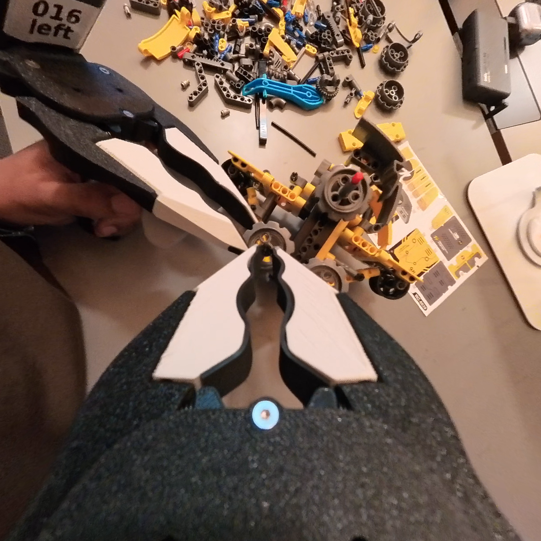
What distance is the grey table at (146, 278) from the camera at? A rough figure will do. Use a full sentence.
In this image, the depth of the grey table at (146, 278) is roughly 23 centimetres.
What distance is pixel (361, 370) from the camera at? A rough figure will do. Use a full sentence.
In this image, the depth of pixel (361, 370) is roughly 7 centimetres.
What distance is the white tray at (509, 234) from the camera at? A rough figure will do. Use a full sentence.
In this image, the depth of the white tray at (509, 234) is roughly 31 centimetres.
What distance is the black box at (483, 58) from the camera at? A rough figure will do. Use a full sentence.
In this image, the depth of the black box at (483, 58) is roughly 32 centimetres.
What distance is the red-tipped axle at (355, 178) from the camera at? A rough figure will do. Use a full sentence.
In this image, the depth of the red-tipped axle at (355, 178) is roughly 13 centimetres.
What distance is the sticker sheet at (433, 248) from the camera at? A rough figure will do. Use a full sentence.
In this image, the depth of the sticker sheet at (433, 248) is roughly 29 centimetres.
